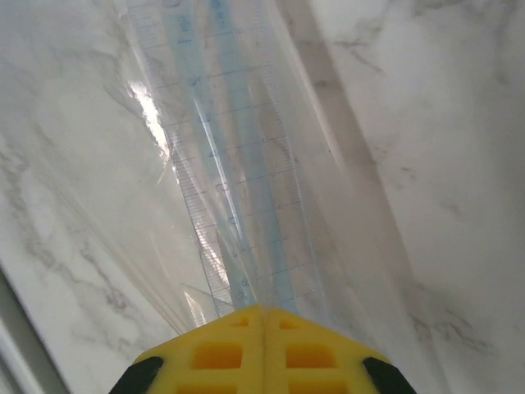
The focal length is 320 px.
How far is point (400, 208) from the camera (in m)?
0.112
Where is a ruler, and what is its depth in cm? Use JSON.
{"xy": [223, 127], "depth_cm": 11.7}
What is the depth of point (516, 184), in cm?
10.5
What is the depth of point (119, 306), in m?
0.137
